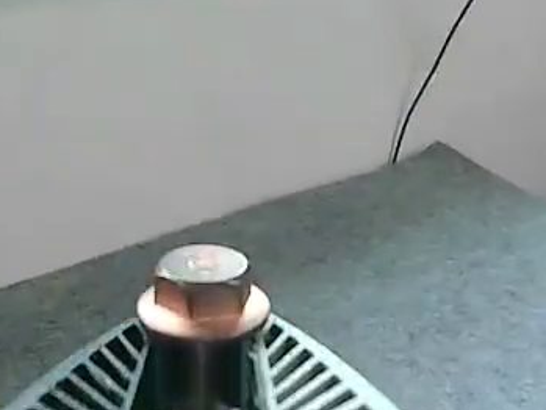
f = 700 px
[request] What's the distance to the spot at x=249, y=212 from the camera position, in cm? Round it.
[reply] 63 centimeters
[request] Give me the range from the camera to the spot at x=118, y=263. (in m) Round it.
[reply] 0.53 meters
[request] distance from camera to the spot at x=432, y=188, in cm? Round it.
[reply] 70 centimeters
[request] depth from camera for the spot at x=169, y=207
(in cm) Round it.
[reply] 56 centimeters
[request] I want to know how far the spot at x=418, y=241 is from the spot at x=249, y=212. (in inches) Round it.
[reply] 6 inches
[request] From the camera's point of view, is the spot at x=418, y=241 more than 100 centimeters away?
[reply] nope
